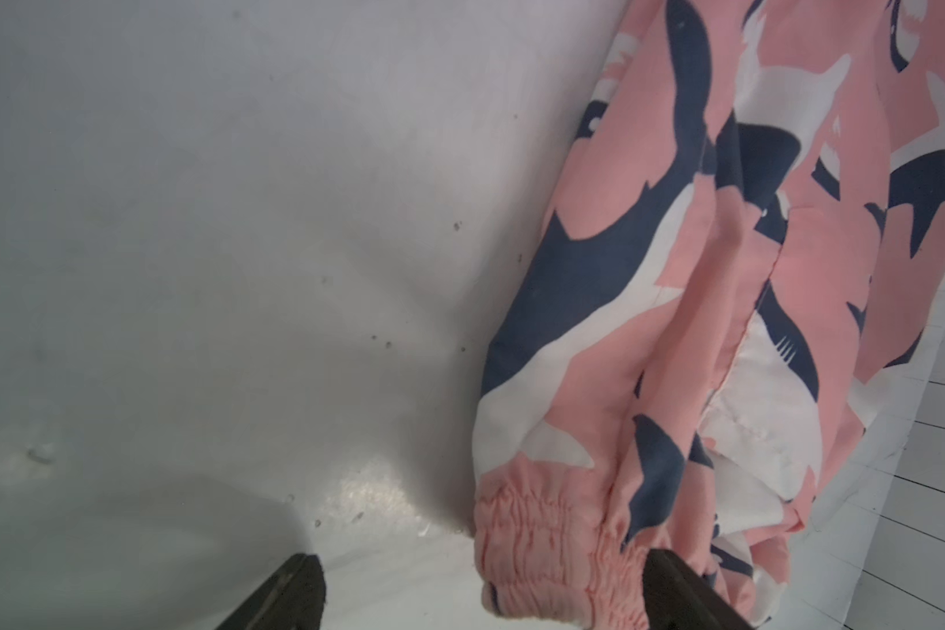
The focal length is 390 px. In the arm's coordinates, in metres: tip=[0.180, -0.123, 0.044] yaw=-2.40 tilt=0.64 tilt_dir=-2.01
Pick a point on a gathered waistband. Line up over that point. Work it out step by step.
Gathered waistband: at (546, 537)
Going straight down, the gripper lands at: (405, 499)
Offset right in the picture ~ 0.025 m
Offset up in the picture ~ -0.001 m
Picture right, in the arm's axes = (cos(yaw), sin(yaw)) = (cos(-2.40), sin(-2.40)) = (-0.737, -0.675)
Picture up, in the arm's axes = (-sin(yaw), cos(yaw)) = (0.675, -0.737)
Move = offset right * picture right + offset up * picture up = 0.025 * (-0.737, -0.675) + (-0.001) * (0.675, -0.737) = (-0.019, -0.016) m
New position = tip + move = (0.180, -0.123) + (-0.019, -0.016) = (0.161, -0.139) m
Distance to move = sqrt((-0.019)**2 + (-0.016)**2) = 0.025 m
Lined up to begin with (within 0.02 m)? 0.025 >= 0.02, so no
